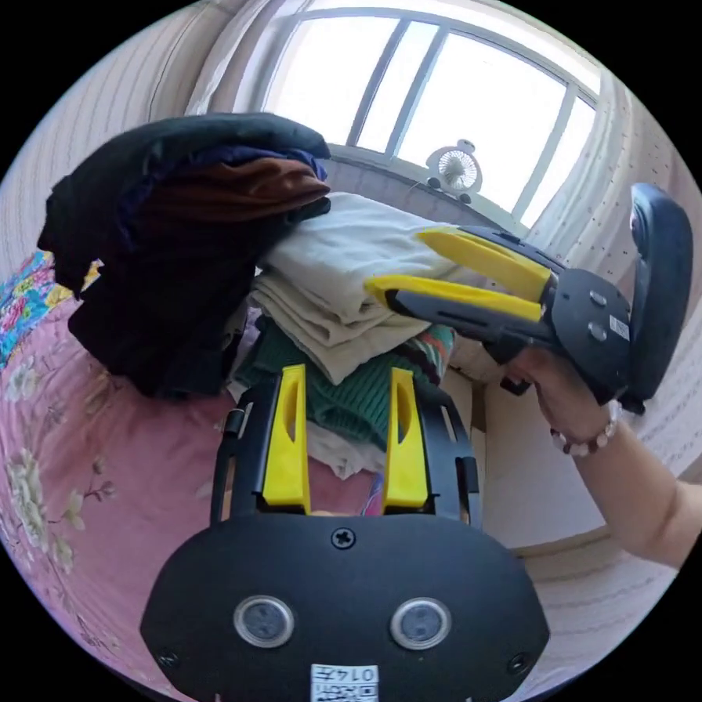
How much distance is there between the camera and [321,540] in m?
0.042

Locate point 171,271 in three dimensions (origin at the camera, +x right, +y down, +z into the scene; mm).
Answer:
(-228, -105, 216)

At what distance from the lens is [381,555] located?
39 millimetres

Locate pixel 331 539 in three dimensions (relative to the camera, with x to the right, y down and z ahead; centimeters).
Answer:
(-0.5, 4.7, 4.3)

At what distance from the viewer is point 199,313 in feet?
0.931

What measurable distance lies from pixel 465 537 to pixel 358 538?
0.097 feet

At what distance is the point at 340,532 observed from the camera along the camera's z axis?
0.147 feet

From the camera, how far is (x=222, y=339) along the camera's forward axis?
35.8 cm

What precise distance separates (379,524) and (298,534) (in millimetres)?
21

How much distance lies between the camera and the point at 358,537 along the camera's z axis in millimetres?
43

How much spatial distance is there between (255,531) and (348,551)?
2.5cm

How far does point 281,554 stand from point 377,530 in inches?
0.99

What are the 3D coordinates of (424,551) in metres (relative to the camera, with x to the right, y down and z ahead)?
(0.018, 0.050, 0.039)

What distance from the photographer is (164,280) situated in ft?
0.702

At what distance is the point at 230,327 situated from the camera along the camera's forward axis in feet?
1.228

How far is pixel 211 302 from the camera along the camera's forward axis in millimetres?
297
